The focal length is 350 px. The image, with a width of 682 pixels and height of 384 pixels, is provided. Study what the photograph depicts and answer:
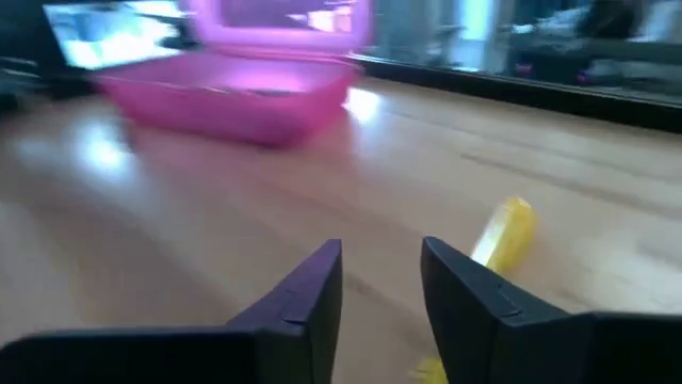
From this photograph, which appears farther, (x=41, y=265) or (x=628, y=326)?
(x=41, y=265)

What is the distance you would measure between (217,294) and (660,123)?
1.132 feet

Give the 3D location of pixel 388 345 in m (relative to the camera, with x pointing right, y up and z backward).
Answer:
(0.016, -0.055, -0.126)

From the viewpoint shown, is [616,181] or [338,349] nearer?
[338,349]

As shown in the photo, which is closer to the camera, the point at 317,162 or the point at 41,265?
the point at 41,265

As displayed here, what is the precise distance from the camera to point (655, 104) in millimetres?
275

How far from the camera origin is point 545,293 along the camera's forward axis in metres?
0.14

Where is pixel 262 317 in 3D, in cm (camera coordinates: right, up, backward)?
(-1.4, -2.1, -6.0)

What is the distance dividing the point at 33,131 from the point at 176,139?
159 mm

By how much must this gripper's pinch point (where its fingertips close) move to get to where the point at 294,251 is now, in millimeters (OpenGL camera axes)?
(-36, -10, -64)

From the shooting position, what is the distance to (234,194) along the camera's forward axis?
22.0 centimetres

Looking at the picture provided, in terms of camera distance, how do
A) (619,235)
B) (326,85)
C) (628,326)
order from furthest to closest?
(326,85)
(619,235)
(628,326)

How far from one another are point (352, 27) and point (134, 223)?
0.843 feet

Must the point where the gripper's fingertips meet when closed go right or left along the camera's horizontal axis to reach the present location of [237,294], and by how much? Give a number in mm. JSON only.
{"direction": "left", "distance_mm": 57}

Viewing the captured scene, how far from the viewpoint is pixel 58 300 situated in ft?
0.49

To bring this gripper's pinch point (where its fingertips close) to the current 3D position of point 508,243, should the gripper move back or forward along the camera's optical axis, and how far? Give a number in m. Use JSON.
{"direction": "forward", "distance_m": 0.042}

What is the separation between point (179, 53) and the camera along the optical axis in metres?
0.39

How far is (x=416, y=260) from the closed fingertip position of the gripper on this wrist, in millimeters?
60

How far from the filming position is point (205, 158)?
269 millimetres

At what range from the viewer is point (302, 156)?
26.5 centimetres

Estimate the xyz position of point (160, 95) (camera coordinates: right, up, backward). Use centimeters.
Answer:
(-15.4, 8.2, -28.7)

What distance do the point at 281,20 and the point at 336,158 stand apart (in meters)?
0.20

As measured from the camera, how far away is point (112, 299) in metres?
0.15

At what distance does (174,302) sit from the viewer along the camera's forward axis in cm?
14.7

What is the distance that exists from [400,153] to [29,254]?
23.1cm

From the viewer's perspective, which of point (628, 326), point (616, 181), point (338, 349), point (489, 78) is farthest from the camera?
point (489, 78)

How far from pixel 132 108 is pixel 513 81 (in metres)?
0.36
